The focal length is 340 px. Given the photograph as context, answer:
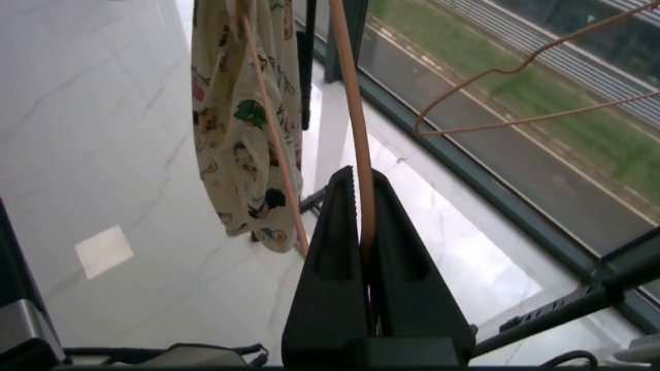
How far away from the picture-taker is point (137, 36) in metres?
1.930

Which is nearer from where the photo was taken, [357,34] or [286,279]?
[286,279]

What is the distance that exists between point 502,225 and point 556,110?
19.38 inches

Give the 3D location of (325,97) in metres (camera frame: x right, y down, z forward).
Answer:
(-0.024, -0.479, 1.764)

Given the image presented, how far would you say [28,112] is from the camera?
1.482 metres

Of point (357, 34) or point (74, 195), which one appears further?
point (357, 34)

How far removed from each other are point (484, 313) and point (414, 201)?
1.636 ft

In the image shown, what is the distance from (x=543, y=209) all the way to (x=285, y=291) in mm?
1085

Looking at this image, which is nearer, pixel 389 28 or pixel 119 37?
pixel 389 28

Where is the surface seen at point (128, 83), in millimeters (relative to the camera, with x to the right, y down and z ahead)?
(-1038, -534, 1685)

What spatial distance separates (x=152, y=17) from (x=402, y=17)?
63.42 inches

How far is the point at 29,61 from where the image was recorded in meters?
1.684

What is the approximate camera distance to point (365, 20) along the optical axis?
163.4 cm

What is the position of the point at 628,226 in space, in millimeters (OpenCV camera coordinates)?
(1032, 133, 1136)

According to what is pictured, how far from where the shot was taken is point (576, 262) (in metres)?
1.252

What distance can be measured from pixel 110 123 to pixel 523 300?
1.887 meters

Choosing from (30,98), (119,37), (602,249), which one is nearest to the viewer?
(602,249)

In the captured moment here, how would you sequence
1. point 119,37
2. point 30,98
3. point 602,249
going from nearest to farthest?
point 602,249
point 30,98
point 119,37

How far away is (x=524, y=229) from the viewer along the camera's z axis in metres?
1.359

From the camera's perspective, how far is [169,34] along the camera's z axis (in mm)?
1988

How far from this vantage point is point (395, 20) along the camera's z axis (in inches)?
58.70

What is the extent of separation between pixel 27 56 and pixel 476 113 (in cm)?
226.0

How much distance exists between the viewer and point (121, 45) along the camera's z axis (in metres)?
1.856
